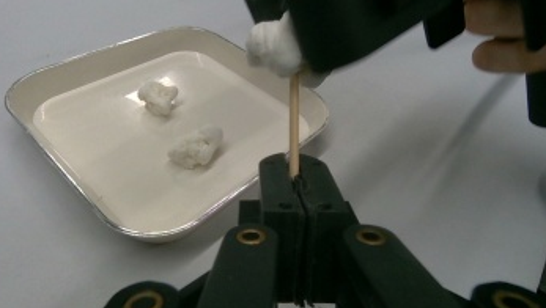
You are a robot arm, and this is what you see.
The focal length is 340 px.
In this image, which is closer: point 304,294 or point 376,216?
point 304,294
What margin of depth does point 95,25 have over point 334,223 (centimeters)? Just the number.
20.9
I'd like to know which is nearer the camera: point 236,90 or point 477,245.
point 477,245
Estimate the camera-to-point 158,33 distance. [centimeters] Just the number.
25.4
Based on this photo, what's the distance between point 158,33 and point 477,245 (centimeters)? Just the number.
24.9
